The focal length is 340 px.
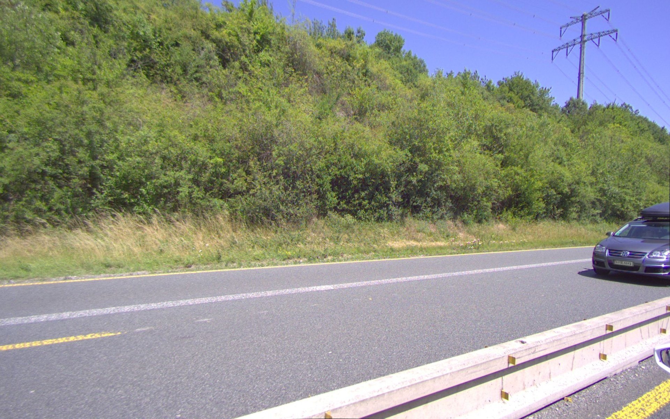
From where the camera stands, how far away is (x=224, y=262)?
9228 mm

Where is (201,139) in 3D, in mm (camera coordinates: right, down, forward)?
(-4990, -2559, 12566)

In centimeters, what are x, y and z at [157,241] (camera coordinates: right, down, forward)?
(-509, 80, 970)

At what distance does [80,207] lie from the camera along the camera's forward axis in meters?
10.0

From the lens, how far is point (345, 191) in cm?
1474

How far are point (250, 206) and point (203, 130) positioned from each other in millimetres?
3320

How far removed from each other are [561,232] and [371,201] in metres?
13.2

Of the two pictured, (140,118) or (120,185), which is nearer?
(120,185)

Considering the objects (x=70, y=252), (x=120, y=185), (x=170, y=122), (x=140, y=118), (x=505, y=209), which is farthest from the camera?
(x=505, y=209)

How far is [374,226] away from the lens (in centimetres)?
1498

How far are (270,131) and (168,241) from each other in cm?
590

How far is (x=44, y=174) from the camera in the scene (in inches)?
407

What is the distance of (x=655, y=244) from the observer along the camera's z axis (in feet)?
27.7

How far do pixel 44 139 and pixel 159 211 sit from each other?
11.5ft

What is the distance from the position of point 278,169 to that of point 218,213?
2.70 metres

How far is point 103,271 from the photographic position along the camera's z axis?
25.6 ft

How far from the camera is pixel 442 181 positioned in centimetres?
1803

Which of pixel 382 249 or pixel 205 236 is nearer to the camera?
pixel 205 236

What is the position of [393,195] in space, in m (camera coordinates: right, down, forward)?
(2.60, -0.72, 15.96)

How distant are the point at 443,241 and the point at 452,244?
1.93ft

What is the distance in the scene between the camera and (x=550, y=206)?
933 inches

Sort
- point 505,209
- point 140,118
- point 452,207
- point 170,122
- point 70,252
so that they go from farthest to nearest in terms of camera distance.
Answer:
1. point 505,209
2. point 452,207
3. point 140,118
4. point 170,122
5. point 70,252
